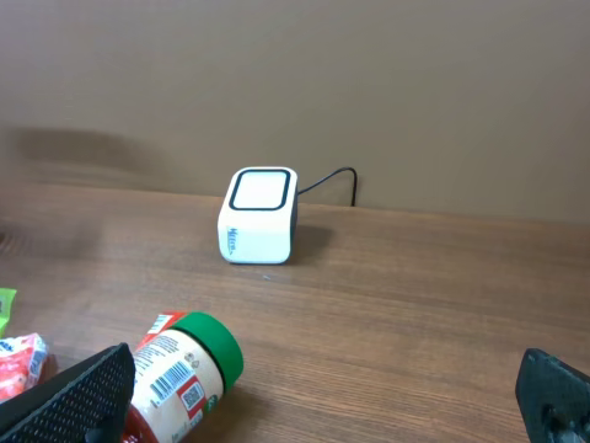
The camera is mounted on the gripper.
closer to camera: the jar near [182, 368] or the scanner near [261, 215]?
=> The jar.
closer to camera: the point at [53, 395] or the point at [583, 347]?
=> The point at [53, 395].
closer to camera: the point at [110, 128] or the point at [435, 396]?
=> The point at [435, 396].
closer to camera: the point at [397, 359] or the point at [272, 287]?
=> The point at [397, 359].
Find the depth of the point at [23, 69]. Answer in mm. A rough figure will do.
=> Around 741 mm.
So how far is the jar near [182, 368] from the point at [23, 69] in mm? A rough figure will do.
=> Around 725 mm.
